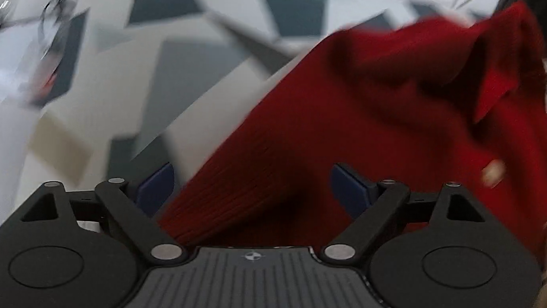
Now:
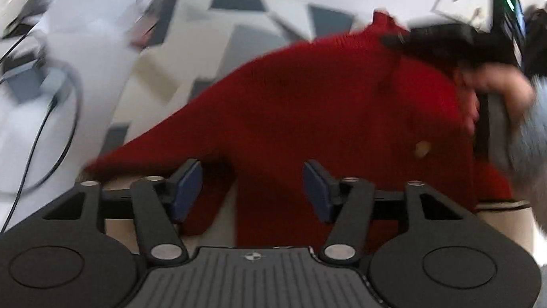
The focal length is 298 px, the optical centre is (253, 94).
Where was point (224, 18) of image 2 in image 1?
[147, 35]
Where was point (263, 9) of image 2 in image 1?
[200, 10]
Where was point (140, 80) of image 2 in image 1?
[40, 158]
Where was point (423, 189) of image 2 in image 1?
on the gripper
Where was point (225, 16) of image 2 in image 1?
[149, 32]
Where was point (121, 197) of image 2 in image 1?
on the gripper
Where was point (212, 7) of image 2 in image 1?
[130, 22]
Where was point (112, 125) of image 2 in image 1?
hidden
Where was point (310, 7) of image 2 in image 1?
out of view
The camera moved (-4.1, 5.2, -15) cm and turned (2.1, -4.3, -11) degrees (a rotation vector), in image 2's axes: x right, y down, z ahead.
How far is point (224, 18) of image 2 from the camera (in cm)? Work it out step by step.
In image 1: (147, 35)
Lens distortion: too large to triangulate
Depth by eye ≈ 51.8 cm
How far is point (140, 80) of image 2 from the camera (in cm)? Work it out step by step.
In image 1: (40, 158)
Lens distortion: too large to triangulate
Depth by eye ≈ 39.6 cm
